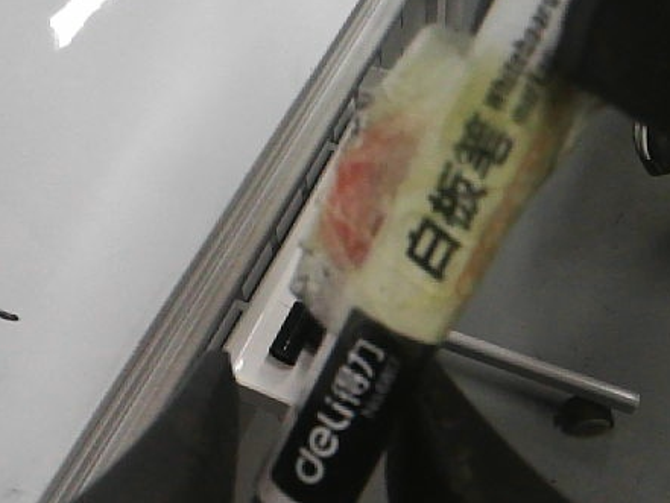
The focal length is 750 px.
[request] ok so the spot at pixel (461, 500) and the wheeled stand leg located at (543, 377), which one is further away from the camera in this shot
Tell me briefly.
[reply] The wheeled stand leg located at (543, 377), I'd say.
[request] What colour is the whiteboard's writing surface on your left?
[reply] White
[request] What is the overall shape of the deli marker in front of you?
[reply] A long cylinder
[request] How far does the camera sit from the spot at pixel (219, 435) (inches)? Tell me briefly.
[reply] The depth is 3.6in.
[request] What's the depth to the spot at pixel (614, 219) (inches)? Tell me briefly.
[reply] Approximately 52.6in.
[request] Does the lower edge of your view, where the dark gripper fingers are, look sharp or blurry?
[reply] Blurry
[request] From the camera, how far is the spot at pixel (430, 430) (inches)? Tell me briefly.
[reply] I'd say 3.6in.
